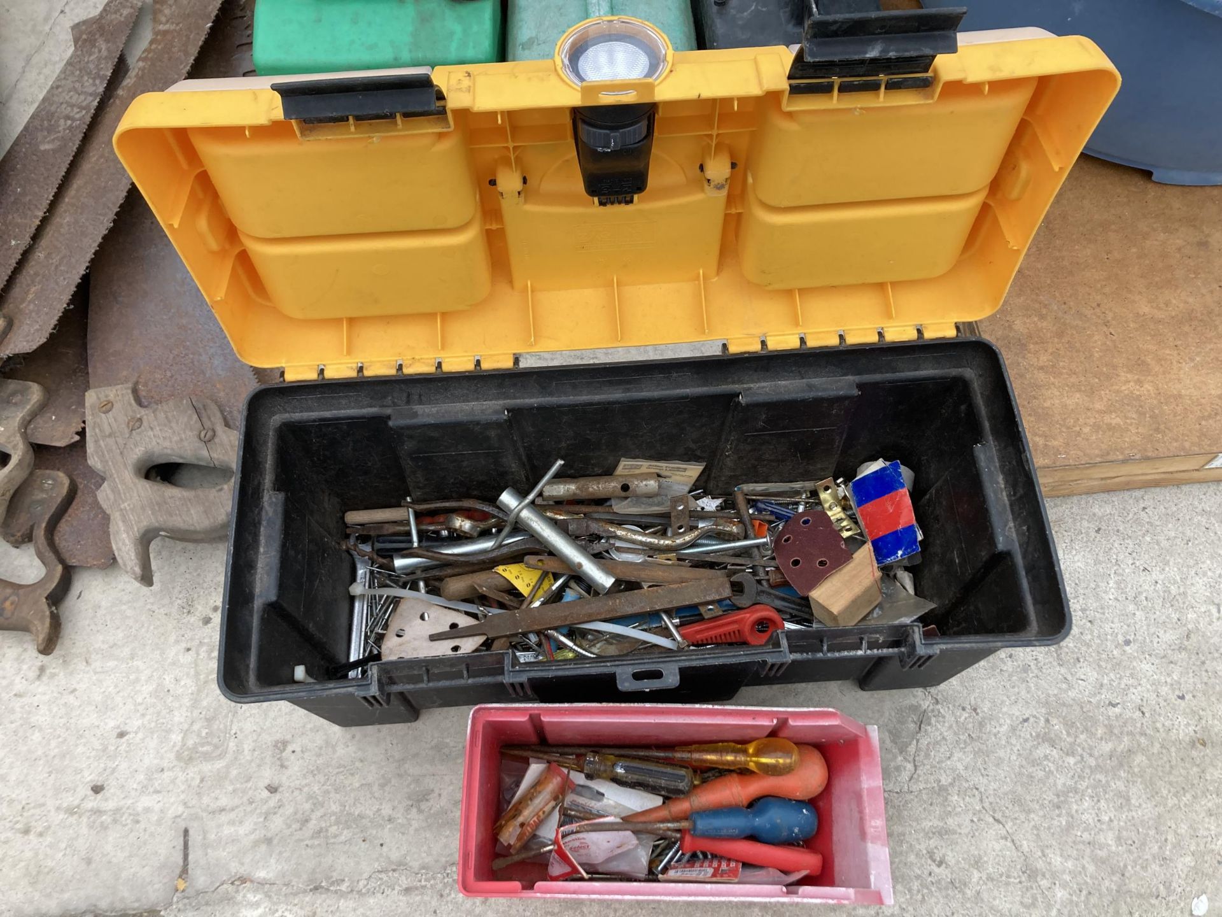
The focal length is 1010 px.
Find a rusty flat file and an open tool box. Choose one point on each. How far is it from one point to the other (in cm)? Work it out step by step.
Rusty flat file: at (593, 611), depth ≈ 60.8 cm
Open tool box: at (621, 260), depth ≈ 59.7 cm
Difference in the image plane ≈ 20.9 cm
Depth difference = 60.8 - 59.7 = 1.1 cm
Straight-line distance = √(difference in the image plane² + depth difference²) = √(20.9² + 1.1²) = 20.9 cm
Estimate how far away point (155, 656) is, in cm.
71.6
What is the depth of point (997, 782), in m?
0.67
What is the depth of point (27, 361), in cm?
77.4
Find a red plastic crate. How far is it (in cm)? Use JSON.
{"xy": [686, 726], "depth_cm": 57.9}
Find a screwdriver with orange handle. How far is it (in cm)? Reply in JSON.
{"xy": [713, 756], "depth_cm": 59.4}
